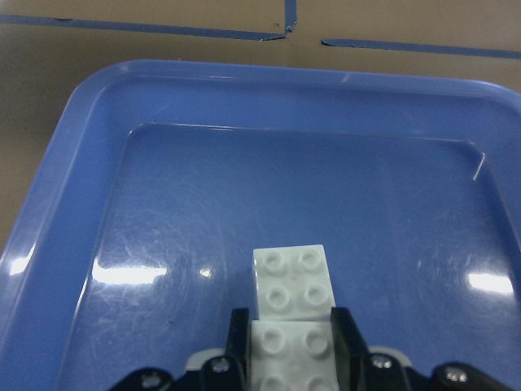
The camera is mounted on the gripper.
Check whether the width of the block near (292, 281) is under 1.8 centimeters.
A: Yes B: No
=> B: No
Could you estimate how far the block near (292, 281) is from the camera?
A: 8 centimeters B: 33 centimeters C: 16 centimeters D: 69 centimeters
=> C: 16 centimeters
